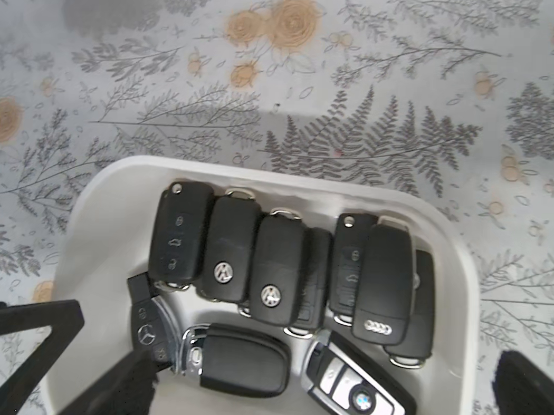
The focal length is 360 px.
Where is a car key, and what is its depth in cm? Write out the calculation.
Location: (245, 367)
Opposite edges: (180, 349), (288, 371)
Apparent size = √((288 - 180)² + (371 - 349)²) = 110 px
True size ≈ 8.1 cm
Depth = focal length × true size / apparent size = 360 × 8.1 / 110 = 26.5 cm
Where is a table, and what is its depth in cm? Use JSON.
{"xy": [113, 1], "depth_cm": 32.4}
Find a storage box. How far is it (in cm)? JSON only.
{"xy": [461, 291], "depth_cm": 18.7}
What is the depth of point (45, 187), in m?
0.310
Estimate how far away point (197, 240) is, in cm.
24.4
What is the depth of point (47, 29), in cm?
33.4
